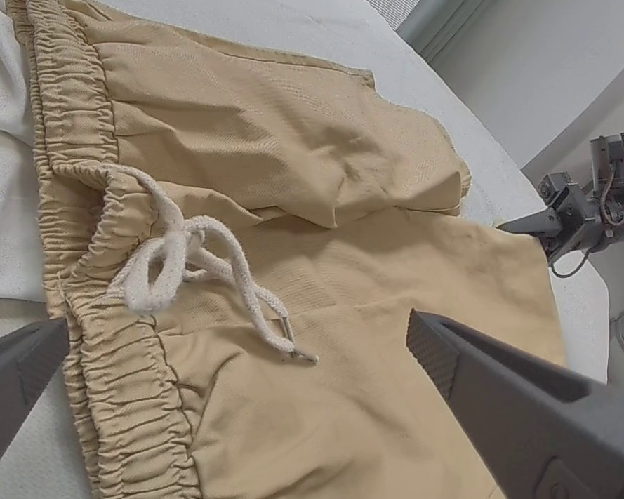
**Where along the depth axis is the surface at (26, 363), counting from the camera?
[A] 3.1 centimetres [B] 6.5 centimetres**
B

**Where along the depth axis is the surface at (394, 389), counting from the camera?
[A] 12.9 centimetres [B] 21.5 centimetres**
B

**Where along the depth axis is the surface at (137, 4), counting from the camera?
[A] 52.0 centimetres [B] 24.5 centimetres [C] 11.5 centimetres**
B

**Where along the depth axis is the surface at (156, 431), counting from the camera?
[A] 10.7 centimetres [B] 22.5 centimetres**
A

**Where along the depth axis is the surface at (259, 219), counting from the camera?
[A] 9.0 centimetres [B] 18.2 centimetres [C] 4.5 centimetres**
B

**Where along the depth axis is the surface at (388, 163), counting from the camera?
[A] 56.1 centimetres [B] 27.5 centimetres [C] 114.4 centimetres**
B

